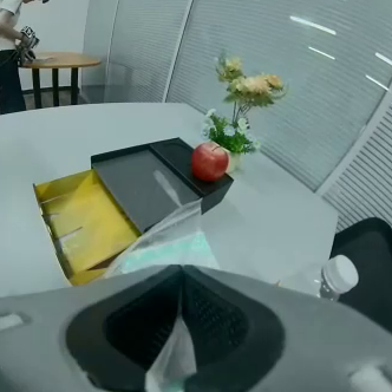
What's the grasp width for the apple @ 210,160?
roughly 7.8 cm

